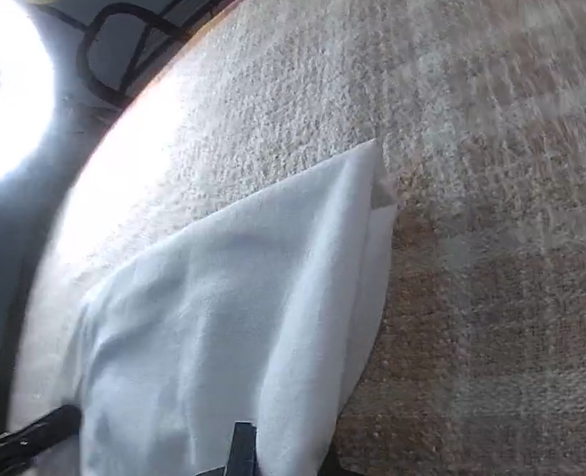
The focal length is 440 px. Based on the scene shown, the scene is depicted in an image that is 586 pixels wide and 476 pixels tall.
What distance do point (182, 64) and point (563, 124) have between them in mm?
297

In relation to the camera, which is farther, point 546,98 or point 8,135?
point 8,135

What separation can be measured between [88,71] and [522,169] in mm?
984

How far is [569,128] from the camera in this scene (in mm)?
93

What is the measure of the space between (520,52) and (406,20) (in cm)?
5.6

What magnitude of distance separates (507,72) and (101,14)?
43.05 inches

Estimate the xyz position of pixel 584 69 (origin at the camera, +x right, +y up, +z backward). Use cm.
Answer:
(7.7, 4.9, -9.4)

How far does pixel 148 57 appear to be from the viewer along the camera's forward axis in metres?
0.957

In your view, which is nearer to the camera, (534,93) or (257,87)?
(534,93)

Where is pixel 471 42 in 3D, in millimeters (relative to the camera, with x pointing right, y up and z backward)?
(57, 65, -126)

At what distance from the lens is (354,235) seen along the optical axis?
4.23 inches

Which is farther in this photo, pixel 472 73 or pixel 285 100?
pixel 285 100

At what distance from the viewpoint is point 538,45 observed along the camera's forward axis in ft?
0.351

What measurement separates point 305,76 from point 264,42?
0.205 feet

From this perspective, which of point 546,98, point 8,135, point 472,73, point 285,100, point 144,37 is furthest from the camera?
point 144,37

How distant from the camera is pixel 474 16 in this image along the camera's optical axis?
0.129 m

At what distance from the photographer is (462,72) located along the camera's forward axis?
0.124m

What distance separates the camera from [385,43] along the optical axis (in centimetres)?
15.8

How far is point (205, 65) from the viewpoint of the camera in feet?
0.925

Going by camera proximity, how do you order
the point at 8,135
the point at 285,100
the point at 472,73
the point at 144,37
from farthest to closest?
the point at 144,37 → the point at 8,135 → the point at 285,100 → the point at 472,73

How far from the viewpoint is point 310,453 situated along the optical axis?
0.084m

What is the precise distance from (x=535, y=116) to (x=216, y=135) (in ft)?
0.535

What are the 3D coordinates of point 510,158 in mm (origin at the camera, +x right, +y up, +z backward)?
(55, 22, -103)
